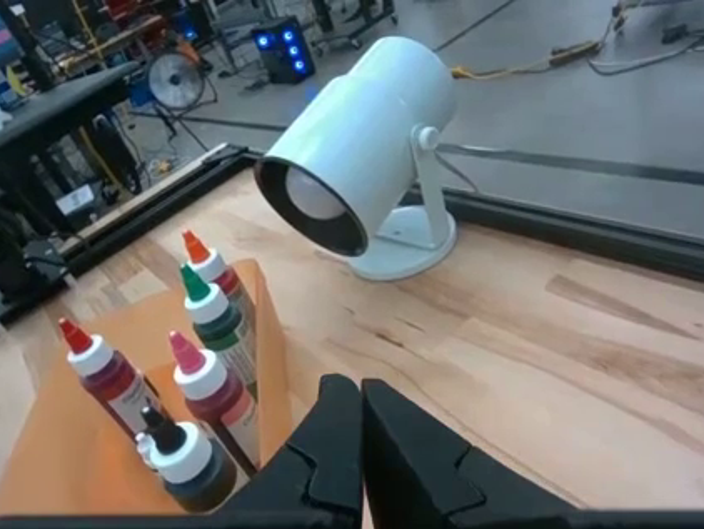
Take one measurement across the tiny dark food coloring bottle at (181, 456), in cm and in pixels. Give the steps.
Real size ≈ 2.7 cm
Opposite edges: (162, 476), (204, 434)
Size in pixels = √((204 - 162)² + (476 - 434)²) = 59 px
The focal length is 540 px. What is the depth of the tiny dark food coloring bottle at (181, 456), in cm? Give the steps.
Depth = focal length · real size / size in pixels = 540 · 2.7 / 59 = 24.7 cm
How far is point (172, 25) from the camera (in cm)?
454.7
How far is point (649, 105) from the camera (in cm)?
232.3
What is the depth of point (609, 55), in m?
2.834
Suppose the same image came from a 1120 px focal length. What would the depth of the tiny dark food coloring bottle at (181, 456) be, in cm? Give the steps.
Depth = focal length · real size / size in pixels = 1120 · 2.7 / 59 = 51.3 cm
